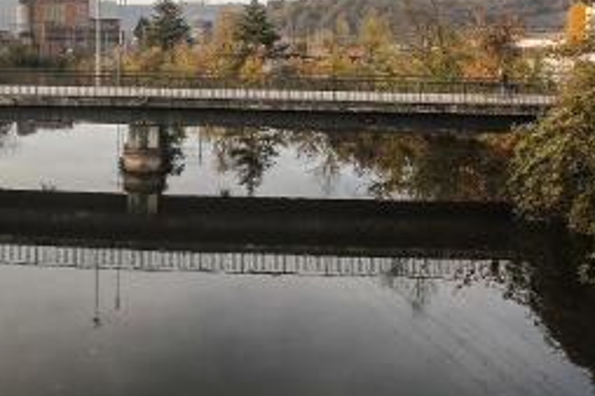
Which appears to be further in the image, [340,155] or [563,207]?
[340,155]

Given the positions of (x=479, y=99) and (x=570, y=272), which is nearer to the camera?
(x=570, y=272)

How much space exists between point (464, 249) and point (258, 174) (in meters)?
14.6

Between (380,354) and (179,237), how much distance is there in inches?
413

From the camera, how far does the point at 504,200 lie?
33.3 m

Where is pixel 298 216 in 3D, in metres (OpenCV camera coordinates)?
(-0.09, 0.65, 29.75)

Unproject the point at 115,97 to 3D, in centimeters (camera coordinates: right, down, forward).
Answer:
(-760, -417, 3062)

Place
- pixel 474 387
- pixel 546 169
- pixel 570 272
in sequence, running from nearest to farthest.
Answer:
pixel 474 387 → pixel 570 272 → pixel 546 169

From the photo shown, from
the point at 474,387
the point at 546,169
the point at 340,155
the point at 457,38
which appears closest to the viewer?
the point at 474,387

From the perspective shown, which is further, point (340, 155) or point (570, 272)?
point (340, 155)

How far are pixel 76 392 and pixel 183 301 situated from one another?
613cm

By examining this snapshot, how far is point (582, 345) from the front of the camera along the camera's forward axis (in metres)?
19.0

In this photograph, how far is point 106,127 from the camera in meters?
57.7

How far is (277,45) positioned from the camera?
74205mm

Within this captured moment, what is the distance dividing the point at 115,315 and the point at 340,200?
15994mm

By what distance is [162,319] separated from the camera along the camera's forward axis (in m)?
18.5

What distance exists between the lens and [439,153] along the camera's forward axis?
4478cm

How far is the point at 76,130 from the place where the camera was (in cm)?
5757

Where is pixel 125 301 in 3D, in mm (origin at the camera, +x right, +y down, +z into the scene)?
(-4492, 2680, 19551)

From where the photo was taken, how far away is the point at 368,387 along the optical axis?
1577 centimetres

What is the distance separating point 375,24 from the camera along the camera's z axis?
224ft

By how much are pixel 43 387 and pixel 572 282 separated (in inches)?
599

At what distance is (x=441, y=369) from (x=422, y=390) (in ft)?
4.42
